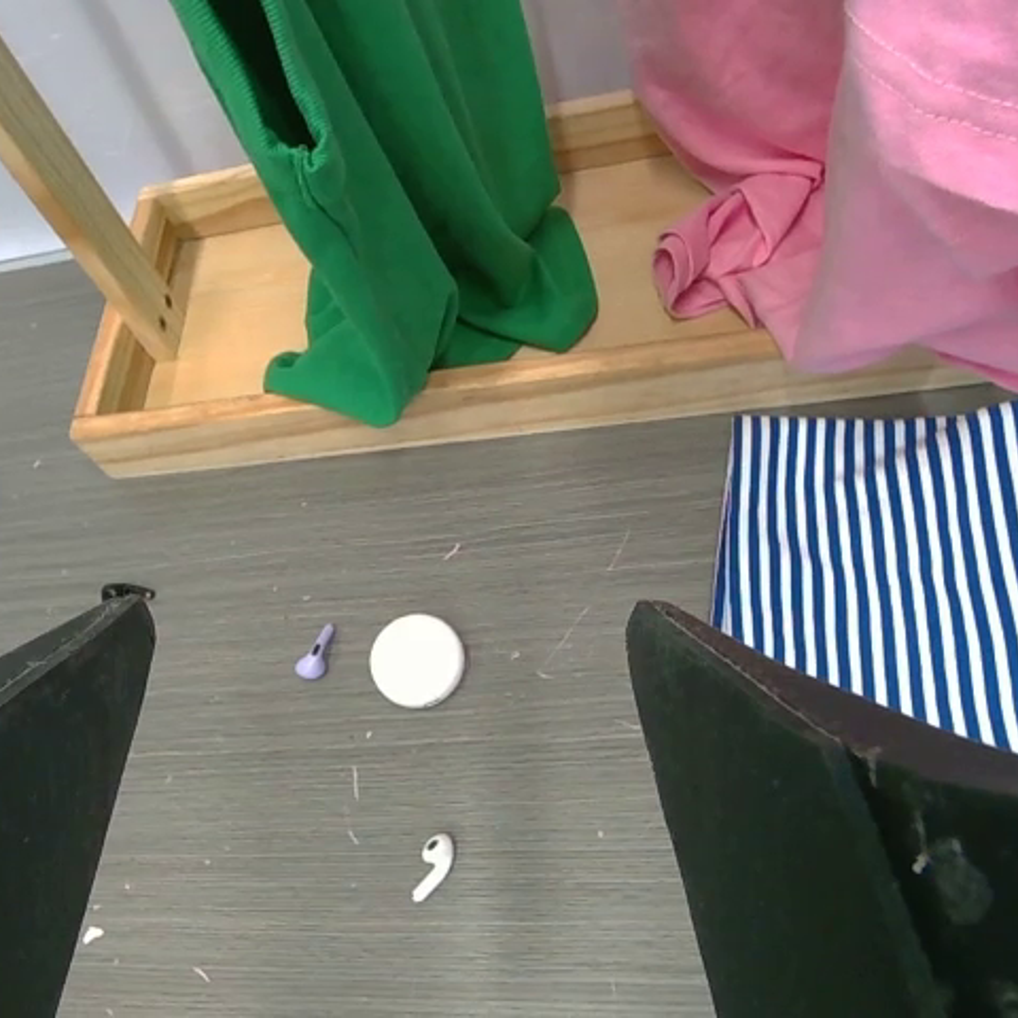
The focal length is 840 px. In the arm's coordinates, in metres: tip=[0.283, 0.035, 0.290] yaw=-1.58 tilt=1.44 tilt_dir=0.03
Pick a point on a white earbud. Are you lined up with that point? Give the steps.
White earbud: pixel (440, 853)
Going straight down, the gripper lands at: (541, 872)
Error right in the image ≈ -0.046 m
Error up in the image ≈ 0.009 m
Image right, in the arm's axes = (cos(yaw), sin(yaw)) = (cos(-1.58), sin(-1.58)) = (-0.009, -1.000)
Image up, in the arm's axes = (-sin(yaw), cos(yaw)) = (1.000, -0.009)
Move = error right × image right + error up × image up = -0.046 × (-0.009, -1.000) + 0.009 × (1.000, -0.009) = (0.009, 0.046) m
New position = tip + move = (0.283, 0.035) + (0.009, 0.046) = (0.292, 0.081) m
Length of the move = √(0.009² + 0.046²) = 0.047 m
Lined up (within 0.02 m)? 0.047 ≥ 0.02, so no
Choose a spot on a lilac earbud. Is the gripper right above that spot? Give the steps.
Lilac earbud: pixel (312, 667)
Going straight down, the gripper lands at: (541, 872)
Error right in the image ≈ -0.112 m
Error up in the image ≈ 0.105 m
Image right, in the arm's axes = (cos(yaw), sin(yaw)) = (cos(-1.58), sin(-1.58)) = (-0.009, -1.000)
Image up, in the arm's axes = (-sin(yaw), cos(yaw)) = (1.000, -0.009)
Move = error right × image right + error up × image up = -0.112 × (-0.009, -1.000) + 0.105 × (1.000, -0.009) = (0.106, 0.111) m
New position = tip + move = (0.283, 0.035) + (0.106, 0.111) = (0.389, 0.146) m
Length of the move = √(0.106² + 0.111²) = 0.153 m
Lined up (within 0.02 m)? 0.153 ≥ 0.02, so no
